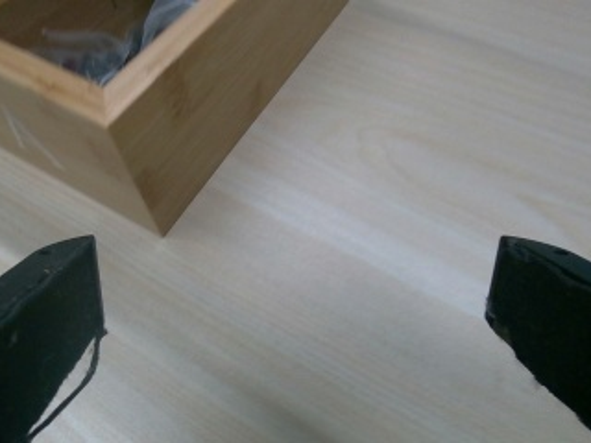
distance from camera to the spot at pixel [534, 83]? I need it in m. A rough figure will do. 0.24 m.
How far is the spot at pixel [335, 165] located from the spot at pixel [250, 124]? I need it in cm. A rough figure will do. 5 cm.
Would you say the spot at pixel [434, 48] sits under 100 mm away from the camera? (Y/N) N.
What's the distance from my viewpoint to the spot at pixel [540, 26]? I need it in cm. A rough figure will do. 27 cm.
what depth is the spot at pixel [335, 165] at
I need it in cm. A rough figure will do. 20 cm.
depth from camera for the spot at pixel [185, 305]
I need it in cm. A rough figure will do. 16 cm.
